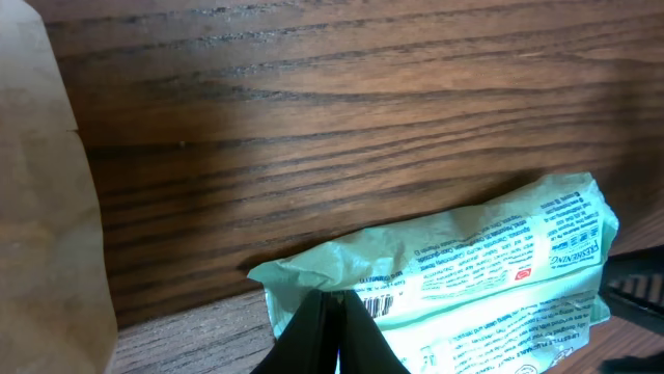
When the spot at pixel (28, 205) and the spot at pixel (291, 138) are compared by camera distance, the farther is the spot at pixel (291, 138).
The image puts the spot at pixel (465, 92) at a depth of 4.4 in.
In this image, the depth of the spot at pixel (252, 96) is roughly 3.3 in.
Looking through the camera, the spot at pixel (198, 180) is about 3.3 in away.
Judging by eye, the spot at pixel (439, 113) is 4.3 in from the camera.
Between the spot at pixel (28, 205) and the spot at pixel (252, 96), the distance is 2.0 in.
The distance from the camera to the spot at pixel (201, 258) is 3.5 in.
